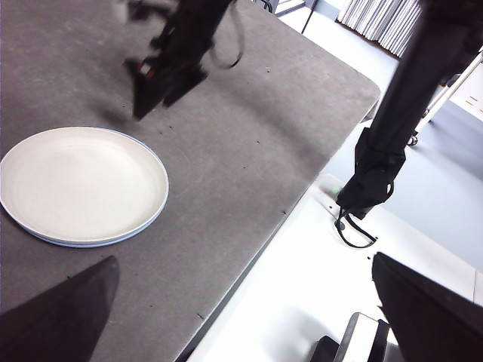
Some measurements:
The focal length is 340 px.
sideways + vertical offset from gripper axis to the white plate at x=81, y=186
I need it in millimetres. Left by 229 millimetres; down by 101 millimetres
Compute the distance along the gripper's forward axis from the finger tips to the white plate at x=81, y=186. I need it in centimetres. About 33.6 centimetres
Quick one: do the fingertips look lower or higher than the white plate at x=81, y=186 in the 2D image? Lower
